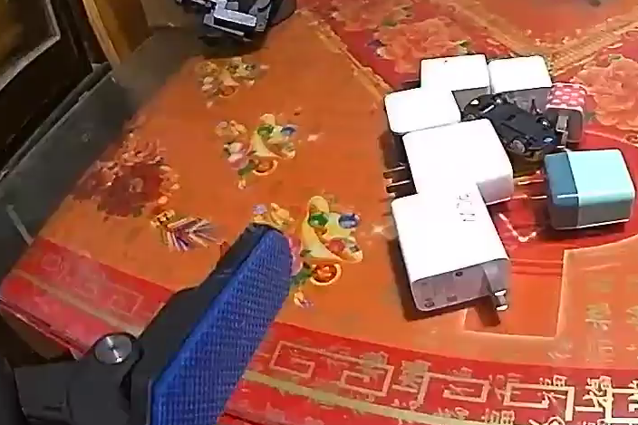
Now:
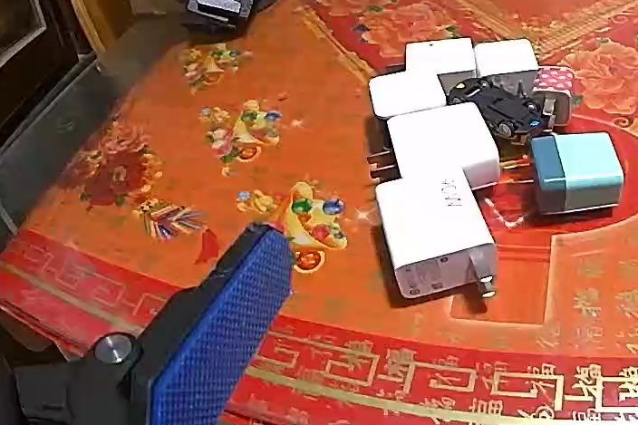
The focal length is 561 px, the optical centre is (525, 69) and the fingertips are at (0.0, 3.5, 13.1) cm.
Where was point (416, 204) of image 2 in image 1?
[430, 218]
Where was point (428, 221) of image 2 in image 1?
[443, 235]
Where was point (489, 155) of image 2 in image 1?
[503, 171]
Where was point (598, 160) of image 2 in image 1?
[610, 176]
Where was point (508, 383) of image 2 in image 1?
[521, 394]
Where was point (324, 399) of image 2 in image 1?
[340, 408]
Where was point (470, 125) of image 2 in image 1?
[485, 141]
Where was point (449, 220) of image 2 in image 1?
[464, 234]
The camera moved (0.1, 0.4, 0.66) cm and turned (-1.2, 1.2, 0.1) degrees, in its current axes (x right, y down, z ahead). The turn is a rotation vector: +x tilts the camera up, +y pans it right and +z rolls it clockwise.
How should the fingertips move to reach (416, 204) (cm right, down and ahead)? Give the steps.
Match in image 1: (430, 218)
Lens distortion: small
With the camera's turn undone = (430, 218) rotated by (1.2, -1.2, -0.1) degrees = (419, 206)
Disparity in x = 419 - 416 = 3 px, too small to triangulate
Depth by eye: about 30.6 cm
Right of the camera: about -6.2 cm
Down from the camera: about 7.6 cm
Offset = (right, down, depth) - fingertips = (-6.2, 7.6, 30.6) - (0.0, 3.5, 13.1) = (-6.2, 4.1, 17.5) cm
Between the fingers? no
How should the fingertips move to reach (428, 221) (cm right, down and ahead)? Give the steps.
Match in image 1: (443, 235)
Lens distortion: small
With the camera's turn undone = (443, 235) rotated by (1.2, -1.2, -0.1) degrees = (432, 223)
Disparity in x = 432 - 428 = 4 px, too small to triangulate
Depth by eye: about 29.5 cm
Right of the camera: about -5.3 cm
Down from the camera: about 8.3 cm
Offset = (right, down, depth) - fingertips = (-5.3, 8.3, 29.5) - (0.0, 3.5, 13.1) = (-5.3, 4.8, 16.4) cm
Between the fingers? no
